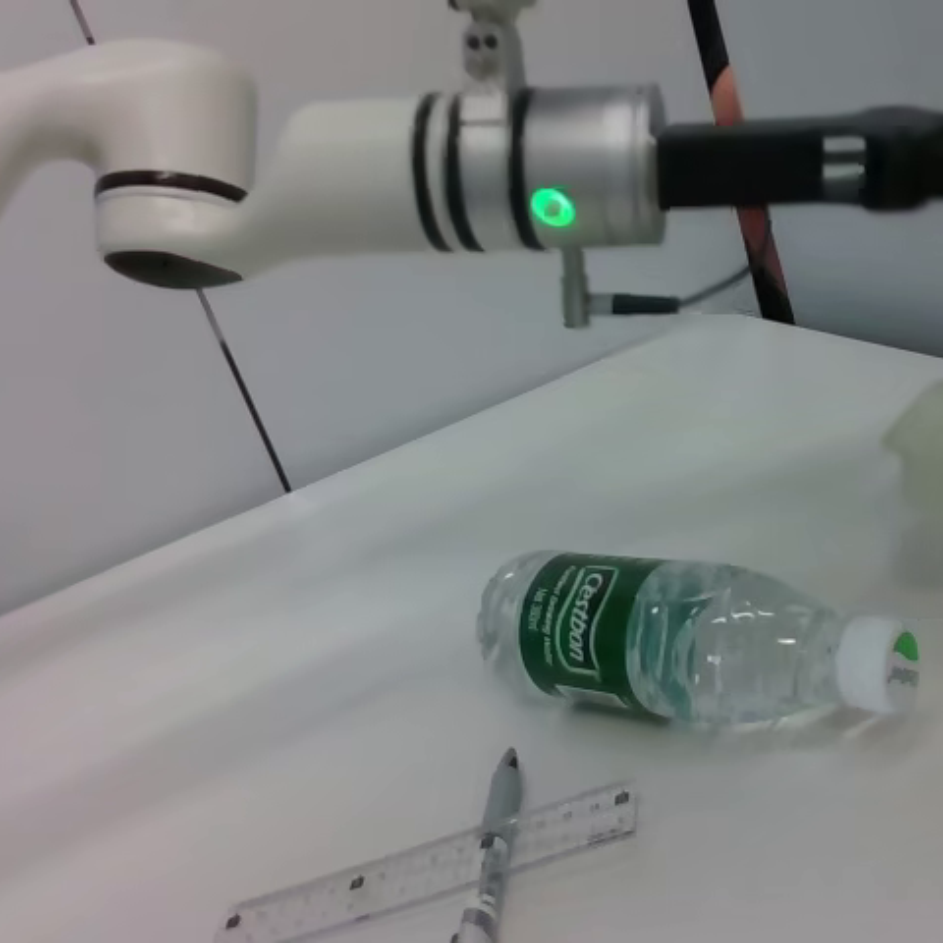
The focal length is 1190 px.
Can I get the width of the bottle cap? [centimetres]
2.8 cm
